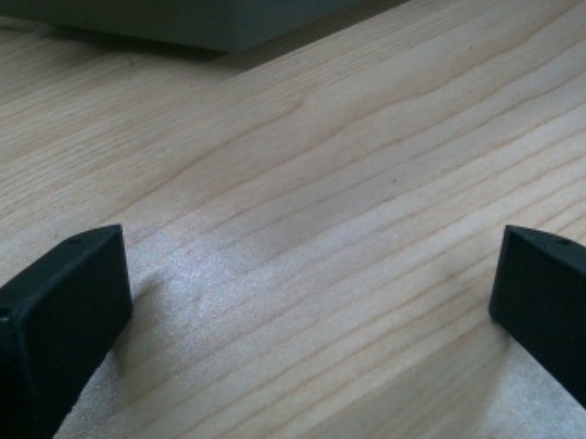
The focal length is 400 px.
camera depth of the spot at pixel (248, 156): 13.7 cm.
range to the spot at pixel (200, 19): 13.1 cm.
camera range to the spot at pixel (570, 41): 16.2 cm.
